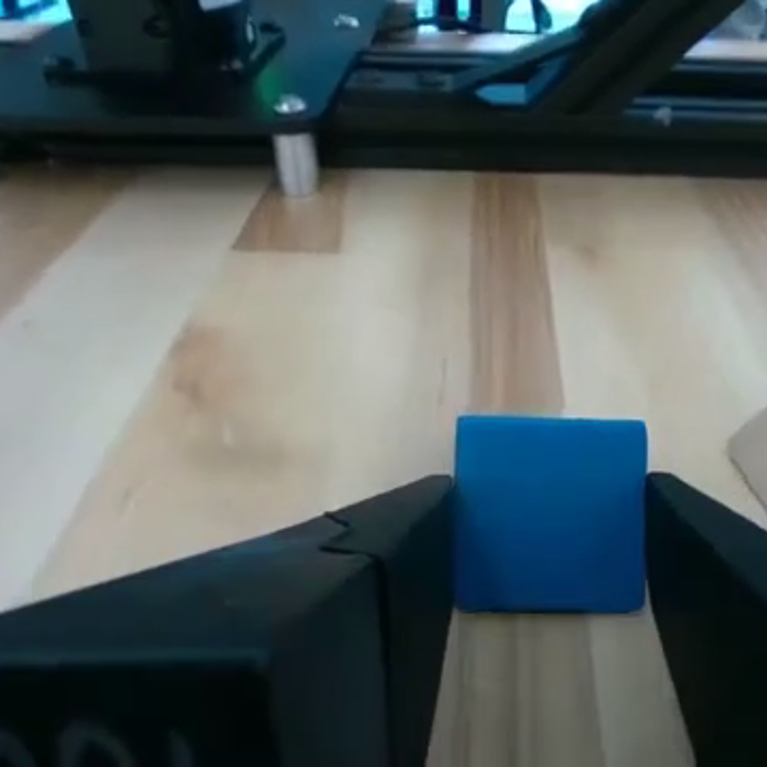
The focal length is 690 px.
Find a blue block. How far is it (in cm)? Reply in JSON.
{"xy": [548, 469], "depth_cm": 10.8}
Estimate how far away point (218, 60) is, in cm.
23.6
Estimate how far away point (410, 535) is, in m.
0.079
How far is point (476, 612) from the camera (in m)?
0.104
